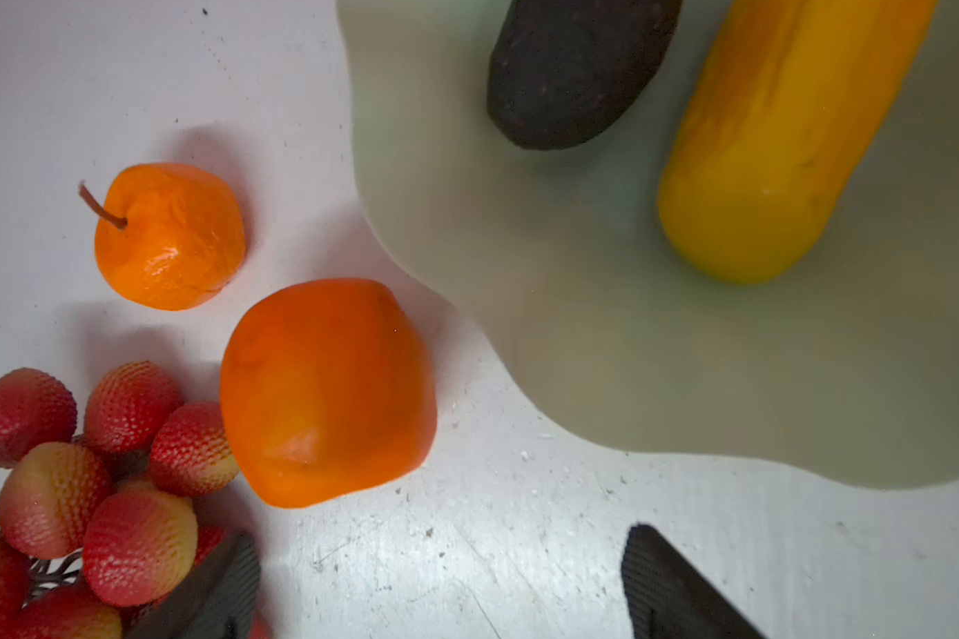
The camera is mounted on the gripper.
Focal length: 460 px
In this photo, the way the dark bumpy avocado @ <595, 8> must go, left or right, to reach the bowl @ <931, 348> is right.
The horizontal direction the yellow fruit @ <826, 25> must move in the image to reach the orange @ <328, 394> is left.
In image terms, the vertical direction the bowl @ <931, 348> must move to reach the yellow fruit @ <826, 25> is up.
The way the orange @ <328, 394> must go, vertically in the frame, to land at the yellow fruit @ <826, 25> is up.
